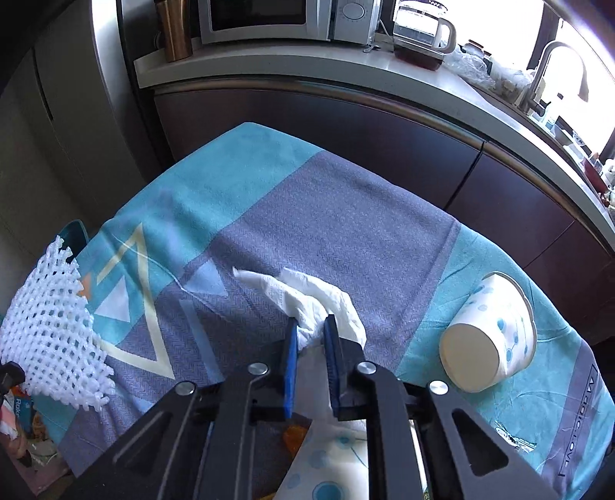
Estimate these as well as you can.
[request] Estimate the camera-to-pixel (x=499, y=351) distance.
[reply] Looks like 0.097 meters.
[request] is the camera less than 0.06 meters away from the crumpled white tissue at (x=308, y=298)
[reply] no
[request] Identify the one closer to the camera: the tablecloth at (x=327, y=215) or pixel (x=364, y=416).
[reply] Pretty sure it's pixel (x=364, y=416).
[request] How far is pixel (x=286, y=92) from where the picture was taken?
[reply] I'd say 0.333 meters.
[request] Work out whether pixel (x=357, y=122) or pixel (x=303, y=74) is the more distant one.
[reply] Pixel (x=357, y=122) is deeper.
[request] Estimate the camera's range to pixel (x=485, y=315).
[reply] I'd estimate 0.117 meters.
